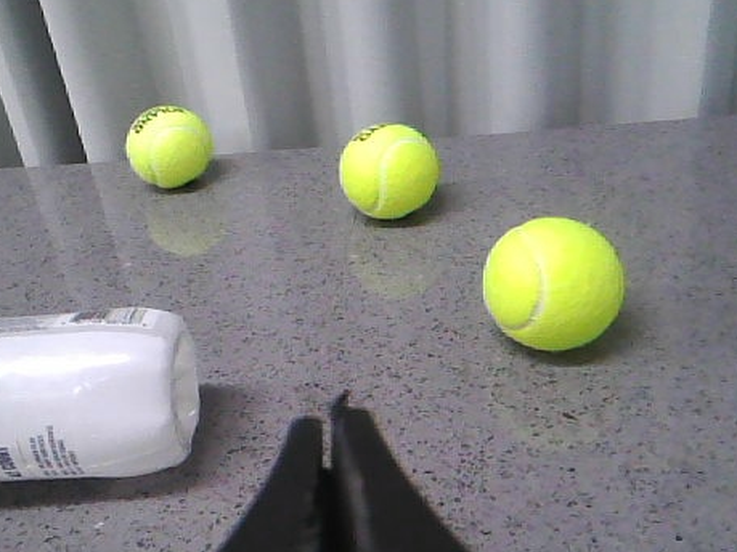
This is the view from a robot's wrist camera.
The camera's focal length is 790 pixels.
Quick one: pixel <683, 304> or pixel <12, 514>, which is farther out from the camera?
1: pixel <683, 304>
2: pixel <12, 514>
1: pixel <683, 304>
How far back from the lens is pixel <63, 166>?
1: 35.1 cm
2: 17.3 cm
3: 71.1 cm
3: 71.1 cm
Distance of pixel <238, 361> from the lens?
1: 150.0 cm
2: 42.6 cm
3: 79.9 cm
2: 42.6 cm
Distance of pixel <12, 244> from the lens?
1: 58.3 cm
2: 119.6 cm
1: 58.3 cm
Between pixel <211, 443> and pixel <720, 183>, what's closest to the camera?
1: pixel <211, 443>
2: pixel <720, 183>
1: pixel <211, 443>
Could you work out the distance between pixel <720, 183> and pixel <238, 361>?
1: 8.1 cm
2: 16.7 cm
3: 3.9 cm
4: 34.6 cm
4: 34.6 cm
